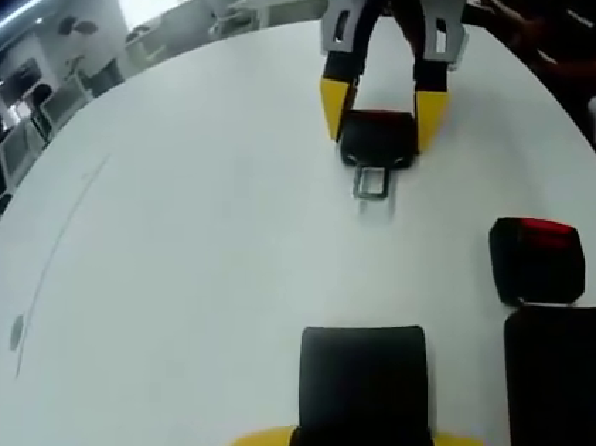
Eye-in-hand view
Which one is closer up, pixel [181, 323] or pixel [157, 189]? Of pixel [157, 189] and pixel [181, 323], the one nearer the lens is pixel [181, 323].
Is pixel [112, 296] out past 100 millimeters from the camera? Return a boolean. True
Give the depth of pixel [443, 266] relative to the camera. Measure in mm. Measured from the camera, pixel [443, 266] is 140 millimeters away.
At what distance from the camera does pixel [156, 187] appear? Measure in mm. The camera sees pixel [156, 187] at a depth of 236 millimeters.
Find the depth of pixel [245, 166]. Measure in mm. The depth of pixel [245, 166] is 221 millimeters.
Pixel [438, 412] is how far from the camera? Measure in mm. The distance from the camera to pixel [438, 412] is 97 millimeters.
